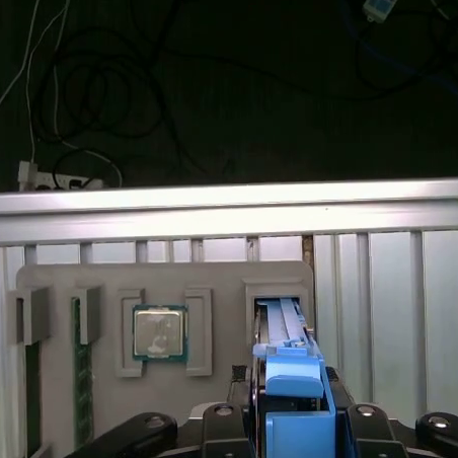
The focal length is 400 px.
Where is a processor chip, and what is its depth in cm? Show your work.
Location: (159, 325)
Endpoints: (160, 307), (160, 359)
Size in pixels = 359 - 307 = 52 px
Real size ≈ 3.5 cm
Depth = focal length × real size / size in pixels = 400 × 3.5 / 52 = 26.9 cm
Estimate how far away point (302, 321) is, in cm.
19.9
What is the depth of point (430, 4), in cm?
112.0
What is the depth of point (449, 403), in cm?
29.4
